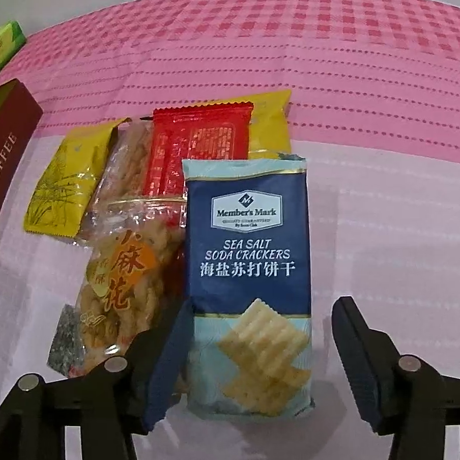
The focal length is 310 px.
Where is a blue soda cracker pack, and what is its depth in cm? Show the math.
Position in the image: (247, 208)
Opposite edges: (186, 290), (309, 288)
Size in pixels = sqrt((309 - 186)^2 + (290 - 288)^2) = 123 px
True size: about 5.0 cm
Depth = focal length * true size / size in pixels = 310 * 5.0 / 123 = 12.6 cm
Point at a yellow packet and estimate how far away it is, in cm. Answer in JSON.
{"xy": [63, 192], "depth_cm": 17.9}
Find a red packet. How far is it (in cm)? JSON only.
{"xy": [210, 130], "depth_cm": 16.7}
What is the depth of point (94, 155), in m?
0.183
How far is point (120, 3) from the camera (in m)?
0.382
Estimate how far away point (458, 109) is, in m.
0.197
